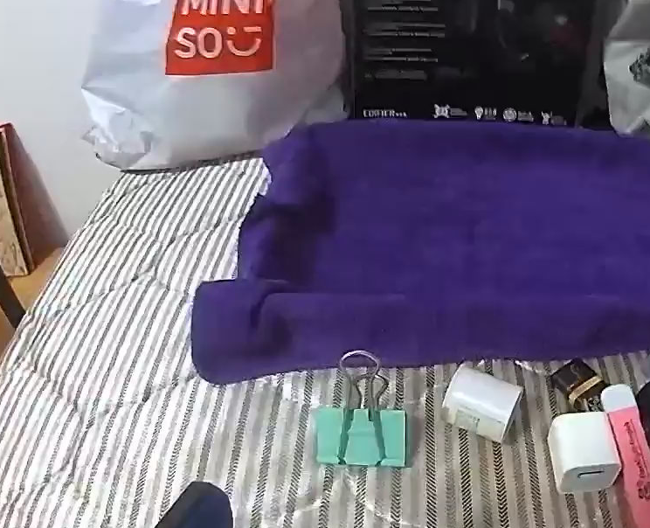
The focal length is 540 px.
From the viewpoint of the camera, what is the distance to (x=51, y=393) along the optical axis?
292 mm

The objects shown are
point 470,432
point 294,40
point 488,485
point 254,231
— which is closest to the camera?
point 488,485

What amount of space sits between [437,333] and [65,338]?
0.781 feet

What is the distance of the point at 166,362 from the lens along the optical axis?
11.70 inches

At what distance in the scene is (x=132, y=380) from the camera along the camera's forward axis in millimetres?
289

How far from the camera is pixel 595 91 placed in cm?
46.6

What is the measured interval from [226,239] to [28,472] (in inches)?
8.08

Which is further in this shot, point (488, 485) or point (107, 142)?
point (107, 142)

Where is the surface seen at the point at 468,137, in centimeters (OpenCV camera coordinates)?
(10.9, -10.1, 40.5)

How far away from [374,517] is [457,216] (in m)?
0.219

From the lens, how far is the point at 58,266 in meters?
0.388

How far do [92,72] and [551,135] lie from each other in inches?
15.72

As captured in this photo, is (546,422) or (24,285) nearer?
(546,422)

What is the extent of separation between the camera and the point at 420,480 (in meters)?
0.221

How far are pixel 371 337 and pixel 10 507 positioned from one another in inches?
8.67

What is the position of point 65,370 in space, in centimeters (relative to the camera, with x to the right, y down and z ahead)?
(-16.4, 5.8, 30.3)

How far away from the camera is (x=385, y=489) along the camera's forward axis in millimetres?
220

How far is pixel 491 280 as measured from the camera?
0.310 m

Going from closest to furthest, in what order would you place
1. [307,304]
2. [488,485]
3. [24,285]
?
1. [488,485]
2. [307,304]
3. [24,285]

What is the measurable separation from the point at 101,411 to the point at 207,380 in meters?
0.067

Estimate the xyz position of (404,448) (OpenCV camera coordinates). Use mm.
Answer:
(34, 82, 227)

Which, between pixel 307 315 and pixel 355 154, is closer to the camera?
pixel 307 315

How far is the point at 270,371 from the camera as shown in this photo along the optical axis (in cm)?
27.9
